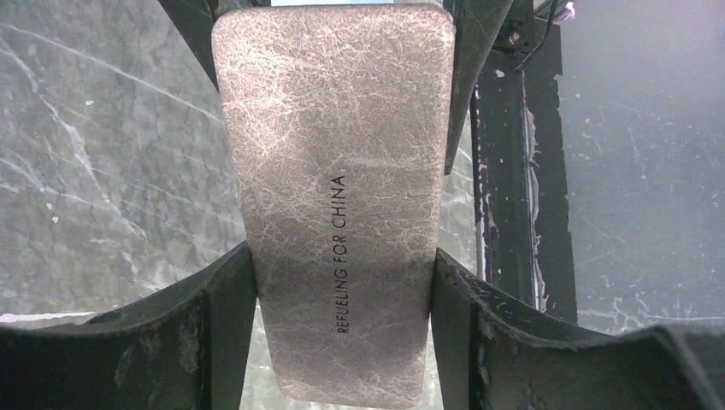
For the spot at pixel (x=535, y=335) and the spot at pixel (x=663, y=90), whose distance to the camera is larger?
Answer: spot at pixel (x=663, y=90)
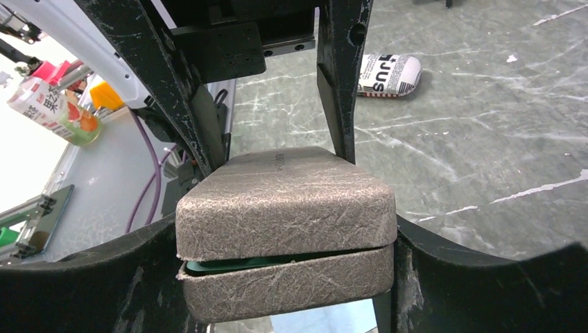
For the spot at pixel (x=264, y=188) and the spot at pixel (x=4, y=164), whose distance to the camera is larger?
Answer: spot at pixel (x=4, y=164)
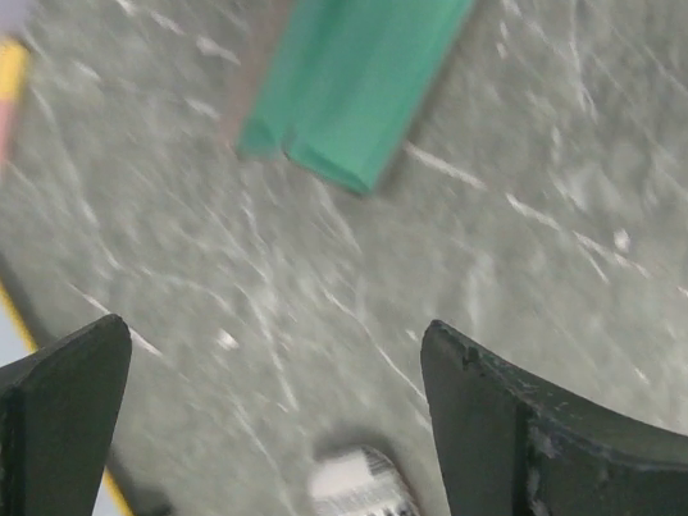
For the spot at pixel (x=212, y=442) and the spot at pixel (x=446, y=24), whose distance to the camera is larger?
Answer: spot at pixel (x=212, y=442)
